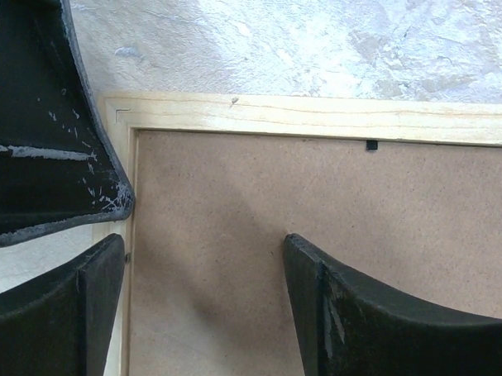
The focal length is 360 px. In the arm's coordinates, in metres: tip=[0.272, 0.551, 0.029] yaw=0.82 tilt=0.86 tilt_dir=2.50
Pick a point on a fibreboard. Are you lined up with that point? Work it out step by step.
Fibreboard: at (364, 215)
Going straight down, the gripper lands at: (206, 238)
Gap right in the picture ≈ 0.066 m
Gap up in the picture ≈ 0.011 m
Picture right, in the arm's axes = (cos(yaw), sin(yaw)) = (cos(0.82), sin(0.82)) = (0.682, 0.731)
Picture up, in the arm's axes = (-sin(yaw), cos(yaw)) = (-0.731, 0.682)
Move = gap right * picture right + gap up * picture up = 0.066 * (0.682, 0.731) + 0.011 * (-0.731, 0.682) = (0.037, 0.056) m
Target = tip + move = (0.272, 0.551) + (0.037, 0.056) = (0.309, 0.607) m
Distance to move = sqrt(0.037^2 + 0.056^2) = 0.067 m
Lined up (within 0.02 m)? 0.067 >= 0.02, so no
